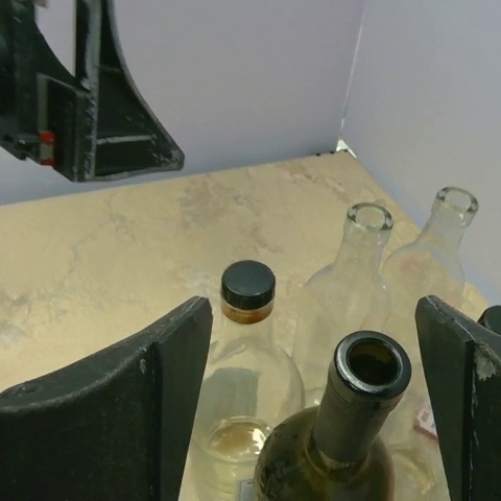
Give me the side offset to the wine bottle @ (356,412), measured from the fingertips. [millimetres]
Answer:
right by 16
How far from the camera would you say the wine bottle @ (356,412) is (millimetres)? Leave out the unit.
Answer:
167
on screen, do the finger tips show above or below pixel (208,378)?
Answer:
above
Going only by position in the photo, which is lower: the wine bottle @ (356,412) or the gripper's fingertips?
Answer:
the wine bottle @ (356,412)
